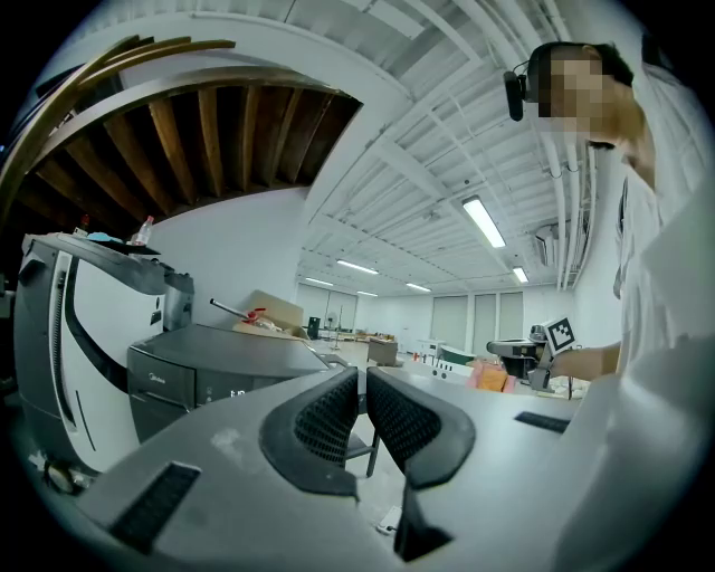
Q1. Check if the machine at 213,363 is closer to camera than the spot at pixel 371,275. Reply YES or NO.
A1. YES

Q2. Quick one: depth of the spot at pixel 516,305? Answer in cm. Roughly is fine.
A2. 361 centimeters

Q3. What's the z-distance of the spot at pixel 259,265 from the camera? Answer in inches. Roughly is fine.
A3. 62 inches

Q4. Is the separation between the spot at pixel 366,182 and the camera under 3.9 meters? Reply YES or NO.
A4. YES

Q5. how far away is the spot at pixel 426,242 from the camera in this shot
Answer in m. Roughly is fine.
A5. 2.90 meters

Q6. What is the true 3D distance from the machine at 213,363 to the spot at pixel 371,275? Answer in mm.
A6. 4222 millimeters

